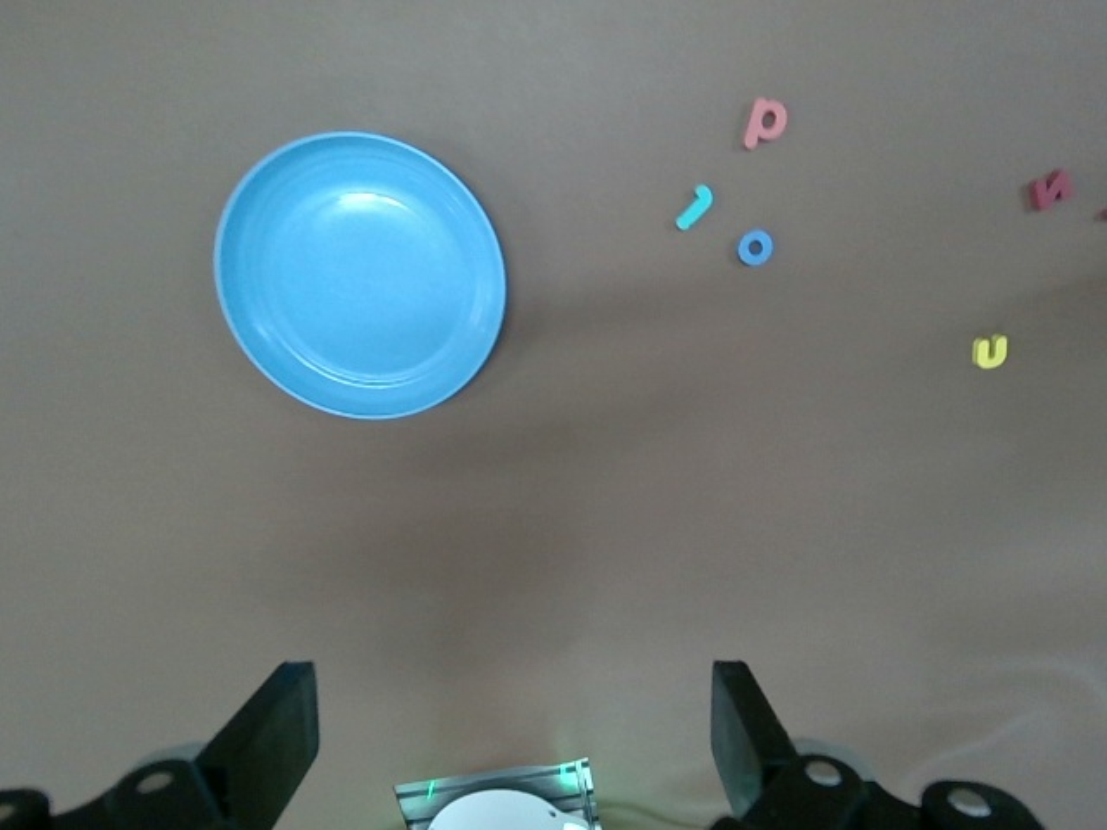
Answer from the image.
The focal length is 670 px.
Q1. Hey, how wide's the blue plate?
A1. approximately 20 cm

